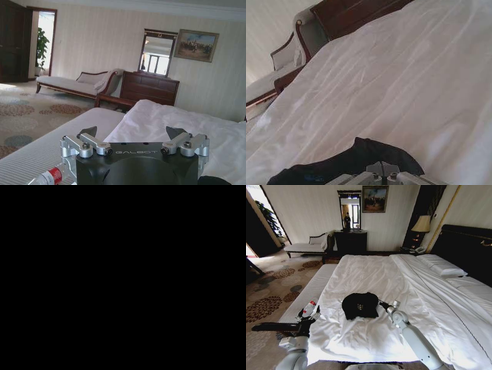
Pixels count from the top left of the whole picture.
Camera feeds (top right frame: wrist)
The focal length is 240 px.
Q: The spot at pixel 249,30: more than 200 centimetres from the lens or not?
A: yes
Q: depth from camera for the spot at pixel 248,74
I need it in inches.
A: 157.8 inches
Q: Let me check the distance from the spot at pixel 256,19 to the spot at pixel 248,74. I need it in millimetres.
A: 964 millimetres
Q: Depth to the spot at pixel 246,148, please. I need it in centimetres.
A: 71.6 centimetres
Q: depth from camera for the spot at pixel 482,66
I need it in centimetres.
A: 45.9 centimetres
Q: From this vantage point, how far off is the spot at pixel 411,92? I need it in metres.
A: 0.508 metres
